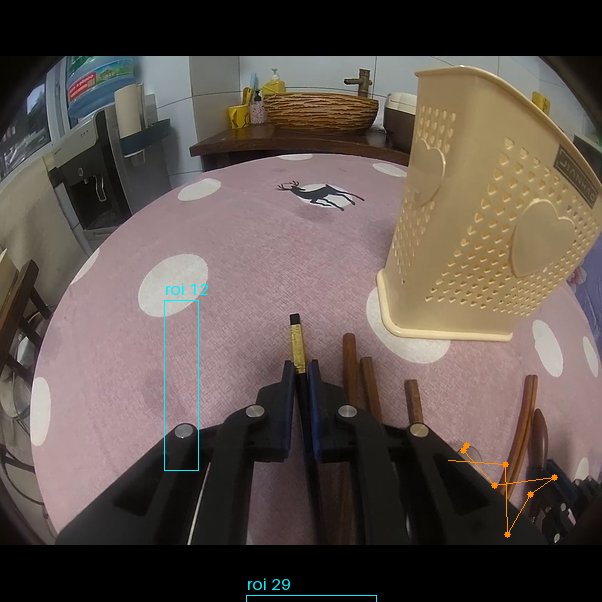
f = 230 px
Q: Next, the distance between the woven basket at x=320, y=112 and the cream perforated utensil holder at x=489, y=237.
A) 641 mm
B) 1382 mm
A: A)
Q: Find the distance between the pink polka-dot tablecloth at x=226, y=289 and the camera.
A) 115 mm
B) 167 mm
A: B)
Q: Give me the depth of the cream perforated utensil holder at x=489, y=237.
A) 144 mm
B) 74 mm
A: B)
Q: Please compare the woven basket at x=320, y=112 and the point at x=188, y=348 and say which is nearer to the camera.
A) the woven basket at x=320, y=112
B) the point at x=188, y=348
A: B)
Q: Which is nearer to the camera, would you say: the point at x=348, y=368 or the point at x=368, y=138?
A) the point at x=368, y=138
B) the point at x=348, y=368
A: B)
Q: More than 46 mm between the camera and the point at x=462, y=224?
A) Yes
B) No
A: A)
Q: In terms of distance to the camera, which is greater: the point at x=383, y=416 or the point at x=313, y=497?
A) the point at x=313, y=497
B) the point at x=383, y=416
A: B)
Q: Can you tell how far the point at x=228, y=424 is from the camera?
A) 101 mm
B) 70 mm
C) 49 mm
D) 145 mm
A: B)
